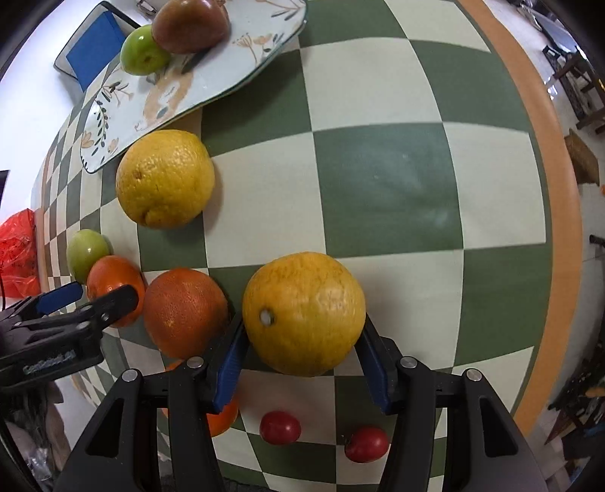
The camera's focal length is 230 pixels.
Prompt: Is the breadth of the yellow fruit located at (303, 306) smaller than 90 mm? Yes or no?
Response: Yes

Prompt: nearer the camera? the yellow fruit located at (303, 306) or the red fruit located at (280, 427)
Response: The yellow fruit is the nearer one.

